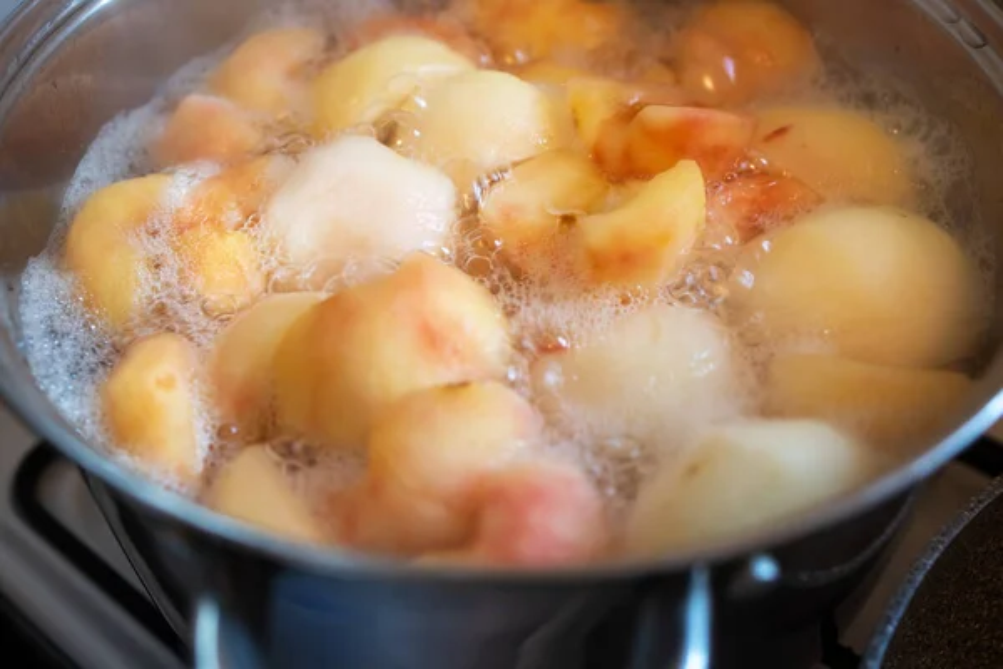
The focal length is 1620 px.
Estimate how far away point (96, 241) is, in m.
0.441
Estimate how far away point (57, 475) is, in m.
0.492
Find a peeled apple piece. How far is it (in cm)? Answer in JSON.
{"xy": [861, 288], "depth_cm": 41.9}
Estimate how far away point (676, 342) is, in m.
0.412
